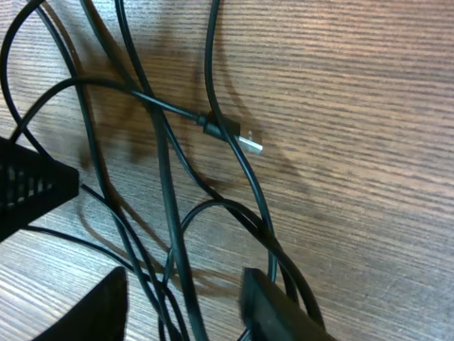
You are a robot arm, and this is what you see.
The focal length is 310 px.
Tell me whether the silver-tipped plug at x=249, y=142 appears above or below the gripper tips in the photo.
above

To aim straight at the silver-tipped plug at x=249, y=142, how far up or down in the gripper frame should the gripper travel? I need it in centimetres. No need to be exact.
2 up

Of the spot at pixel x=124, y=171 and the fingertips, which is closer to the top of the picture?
the spot at pixel x=124, y=171

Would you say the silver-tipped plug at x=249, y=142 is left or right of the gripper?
right

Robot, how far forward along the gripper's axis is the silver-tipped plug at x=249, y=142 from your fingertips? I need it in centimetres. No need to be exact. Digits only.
7

